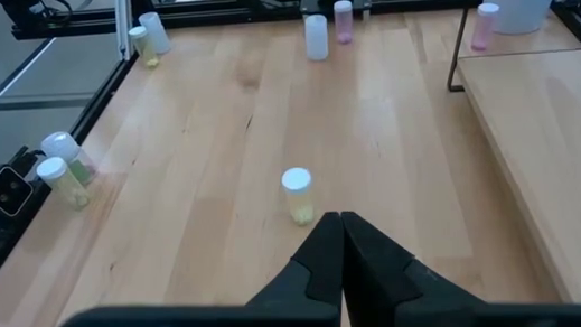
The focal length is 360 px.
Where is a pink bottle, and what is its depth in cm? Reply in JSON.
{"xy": [343, 6], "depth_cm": 56.1}
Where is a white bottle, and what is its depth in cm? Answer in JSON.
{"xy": [315, 22], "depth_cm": 53.8}
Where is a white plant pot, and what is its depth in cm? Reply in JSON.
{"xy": [524, 0], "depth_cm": 53.3}
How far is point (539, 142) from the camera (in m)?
0.350
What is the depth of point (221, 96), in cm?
53.7
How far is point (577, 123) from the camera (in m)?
0.363
